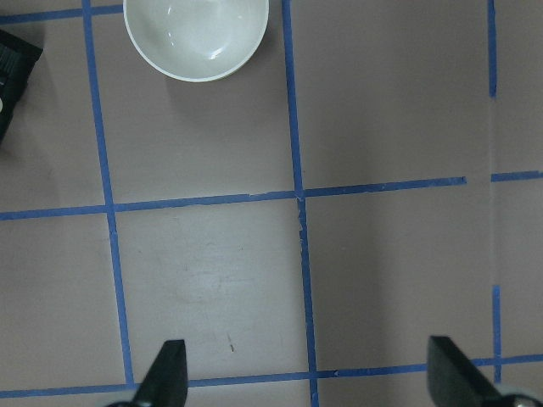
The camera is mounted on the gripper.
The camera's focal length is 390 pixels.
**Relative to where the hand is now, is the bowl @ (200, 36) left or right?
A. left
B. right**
A

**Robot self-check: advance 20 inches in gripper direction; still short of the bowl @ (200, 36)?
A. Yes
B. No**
B

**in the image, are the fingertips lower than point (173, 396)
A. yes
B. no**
B

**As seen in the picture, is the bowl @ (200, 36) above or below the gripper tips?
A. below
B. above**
B

